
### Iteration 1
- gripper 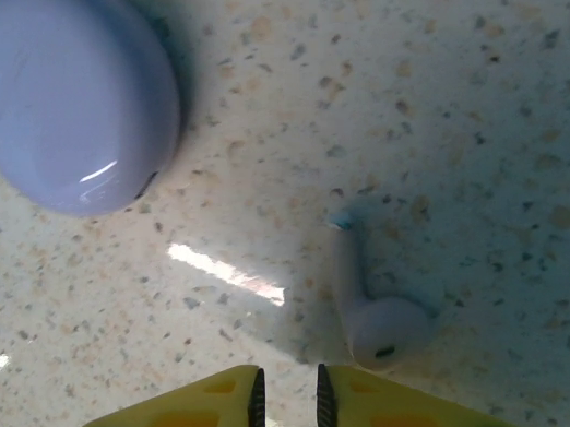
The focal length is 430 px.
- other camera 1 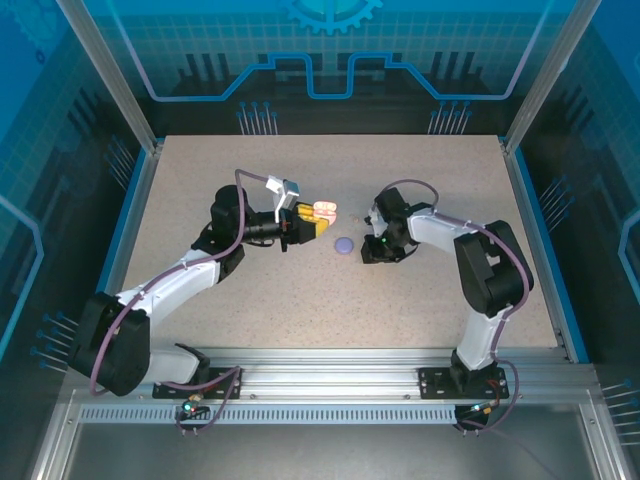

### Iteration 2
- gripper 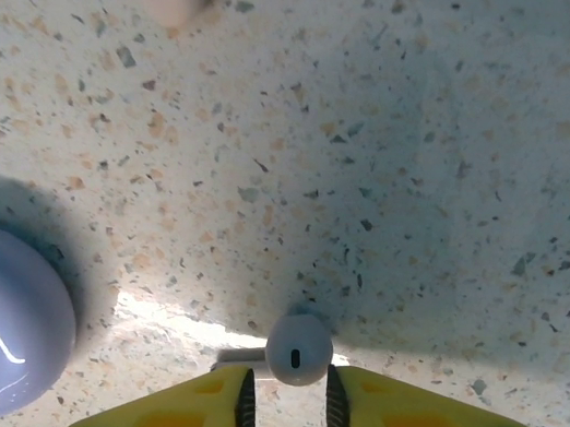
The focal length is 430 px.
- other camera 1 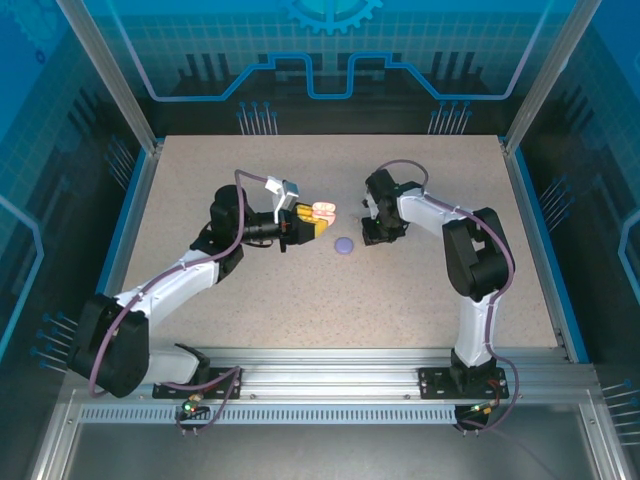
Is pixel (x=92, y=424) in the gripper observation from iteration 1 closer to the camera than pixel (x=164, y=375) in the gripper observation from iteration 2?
yep
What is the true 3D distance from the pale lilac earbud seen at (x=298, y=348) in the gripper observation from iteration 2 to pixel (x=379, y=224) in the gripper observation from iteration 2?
3.3 cm
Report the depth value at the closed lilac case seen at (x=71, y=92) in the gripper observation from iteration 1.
8.1 cm
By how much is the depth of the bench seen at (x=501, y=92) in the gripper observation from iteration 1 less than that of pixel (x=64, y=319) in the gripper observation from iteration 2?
2.9 cm
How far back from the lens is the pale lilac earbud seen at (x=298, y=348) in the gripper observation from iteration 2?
9.5 cm
